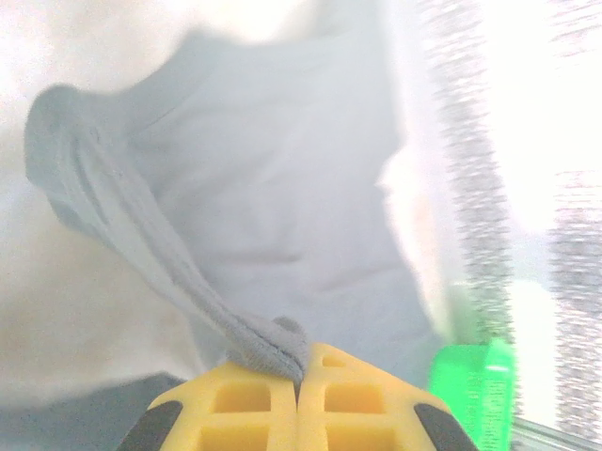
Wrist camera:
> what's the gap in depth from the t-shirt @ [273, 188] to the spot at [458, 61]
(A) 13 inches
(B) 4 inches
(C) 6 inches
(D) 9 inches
C
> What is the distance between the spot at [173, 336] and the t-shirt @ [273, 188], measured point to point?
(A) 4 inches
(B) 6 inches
B
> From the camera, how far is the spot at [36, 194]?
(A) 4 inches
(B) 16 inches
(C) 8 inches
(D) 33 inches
C
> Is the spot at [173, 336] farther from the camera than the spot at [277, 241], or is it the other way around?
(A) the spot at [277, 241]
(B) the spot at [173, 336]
A
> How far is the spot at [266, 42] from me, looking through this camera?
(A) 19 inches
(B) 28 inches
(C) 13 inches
C
